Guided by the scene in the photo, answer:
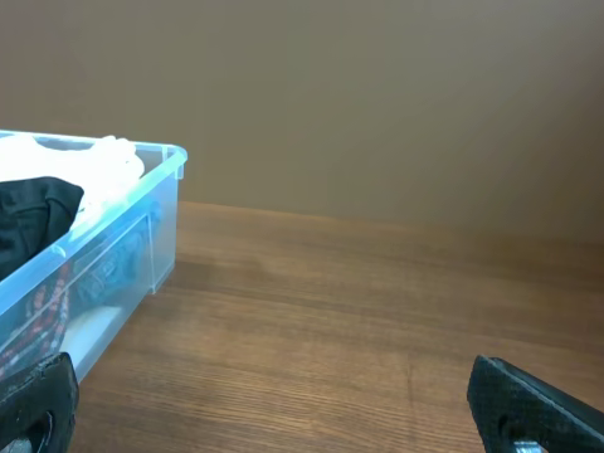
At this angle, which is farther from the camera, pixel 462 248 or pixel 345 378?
pixel 462 248

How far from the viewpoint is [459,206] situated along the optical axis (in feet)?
1.999

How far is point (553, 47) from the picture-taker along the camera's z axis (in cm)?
50.1

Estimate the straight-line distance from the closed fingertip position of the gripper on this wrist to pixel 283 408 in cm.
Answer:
24.0

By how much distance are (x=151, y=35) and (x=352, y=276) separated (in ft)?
1.356

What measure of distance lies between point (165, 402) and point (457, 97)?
0.489 metres

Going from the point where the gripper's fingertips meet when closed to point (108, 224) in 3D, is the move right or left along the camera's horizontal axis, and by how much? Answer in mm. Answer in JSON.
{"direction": "left", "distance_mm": 133}

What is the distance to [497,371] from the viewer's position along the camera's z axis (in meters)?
0.088

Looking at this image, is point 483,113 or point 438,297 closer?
point 438,297

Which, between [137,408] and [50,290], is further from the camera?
[137,408]

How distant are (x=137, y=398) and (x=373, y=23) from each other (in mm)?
482

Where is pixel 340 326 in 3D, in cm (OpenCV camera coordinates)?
(3.7, 9.8, 40.2)

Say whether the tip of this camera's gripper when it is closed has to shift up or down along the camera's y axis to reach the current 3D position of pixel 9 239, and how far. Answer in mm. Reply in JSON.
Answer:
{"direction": "up", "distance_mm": 27}

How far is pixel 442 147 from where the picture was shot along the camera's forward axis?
571 mm

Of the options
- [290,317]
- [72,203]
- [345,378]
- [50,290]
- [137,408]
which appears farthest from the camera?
[290,317]

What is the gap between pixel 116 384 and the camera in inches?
12.41

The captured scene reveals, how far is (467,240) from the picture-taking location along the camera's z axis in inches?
23.40

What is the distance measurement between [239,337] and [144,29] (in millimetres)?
429

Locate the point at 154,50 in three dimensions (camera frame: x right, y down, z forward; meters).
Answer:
(-0.203, -0.240, 0.546)

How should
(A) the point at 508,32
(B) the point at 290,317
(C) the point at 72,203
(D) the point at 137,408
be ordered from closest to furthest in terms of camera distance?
(C) the point at 72,203 < (D) the point at 137,408 < (B) the point at 290,317 < (A) the point at 508,32

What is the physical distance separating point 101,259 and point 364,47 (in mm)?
405

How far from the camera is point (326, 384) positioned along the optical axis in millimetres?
335

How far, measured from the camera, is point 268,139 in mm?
590

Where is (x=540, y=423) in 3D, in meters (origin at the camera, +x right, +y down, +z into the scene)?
(0.043, 0.035, 0.075)

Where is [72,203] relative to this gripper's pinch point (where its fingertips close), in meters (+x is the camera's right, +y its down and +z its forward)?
(-0.154, -0.051, 0.179)

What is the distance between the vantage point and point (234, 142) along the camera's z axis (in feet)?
1.958

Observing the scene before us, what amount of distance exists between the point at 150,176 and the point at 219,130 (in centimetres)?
25.0
